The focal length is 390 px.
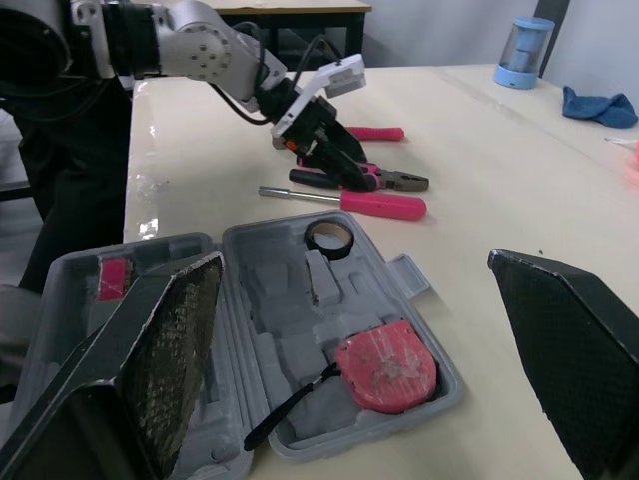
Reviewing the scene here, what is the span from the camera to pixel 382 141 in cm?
53.3

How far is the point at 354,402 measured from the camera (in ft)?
0.796

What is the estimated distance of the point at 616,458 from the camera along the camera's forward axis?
0.061m

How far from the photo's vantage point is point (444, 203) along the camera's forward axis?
1.405 ft

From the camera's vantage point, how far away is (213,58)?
0.359 metres

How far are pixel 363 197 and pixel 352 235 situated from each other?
5.8 cm

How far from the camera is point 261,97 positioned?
40.3cm

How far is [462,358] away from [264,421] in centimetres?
14.8

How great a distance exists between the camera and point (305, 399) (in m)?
0.241

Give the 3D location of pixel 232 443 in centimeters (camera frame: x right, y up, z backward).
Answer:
(-4.9, -11.4, -21.7)

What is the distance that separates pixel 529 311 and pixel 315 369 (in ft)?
0.637

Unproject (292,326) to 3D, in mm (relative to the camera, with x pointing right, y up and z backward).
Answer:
(-20, -63, -283)

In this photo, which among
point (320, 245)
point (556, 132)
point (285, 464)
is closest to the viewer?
point (285, 464)

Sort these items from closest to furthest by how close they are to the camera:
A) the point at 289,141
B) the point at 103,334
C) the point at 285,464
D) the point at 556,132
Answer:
the point at 103,334 → the point at 285,464 → the point at 289,141 → the point at 556,132

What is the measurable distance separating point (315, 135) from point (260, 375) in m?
0.247

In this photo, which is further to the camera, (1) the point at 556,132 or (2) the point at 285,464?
(1) the point at 556,132

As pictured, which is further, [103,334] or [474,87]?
[474,87]

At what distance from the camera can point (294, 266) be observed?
0.330 meters

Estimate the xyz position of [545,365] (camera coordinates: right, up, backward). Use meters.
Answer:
(0.045, -0.025, -0.078)

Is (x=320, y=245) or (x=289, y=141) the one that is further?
(x=289, y=141)

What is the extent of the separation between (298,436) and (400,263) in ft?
0.541

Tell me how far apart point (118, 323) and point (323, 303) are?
0.243m

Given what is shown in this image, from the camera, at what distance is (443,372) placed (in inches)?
10.14
